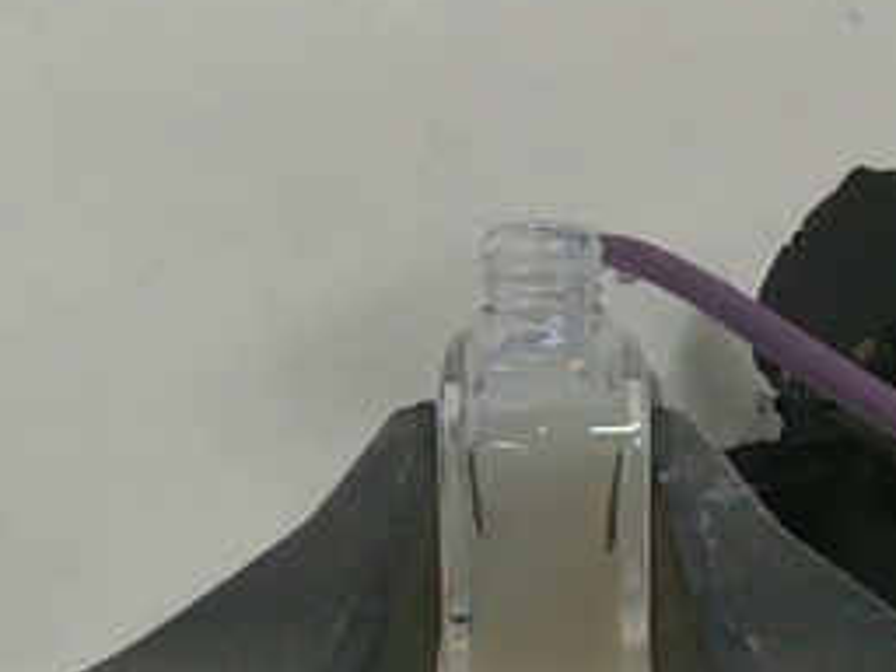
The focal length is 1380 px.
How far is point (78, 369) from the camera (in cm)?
50.8
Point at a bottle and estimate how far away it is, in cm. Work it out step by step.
Location: (544, 390)
Endpoints: (442, 470), (649, 470)
Size in pixels = 649 - 442 = 207 px
Physical size ≈ 1.9 cm
Distance from the camera = focal length · physical size / size in pixels = 1380 · 1.9 / 207 = 12.7 cm
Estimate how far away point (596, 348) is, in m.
0.133
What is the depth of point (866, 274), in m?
0.293
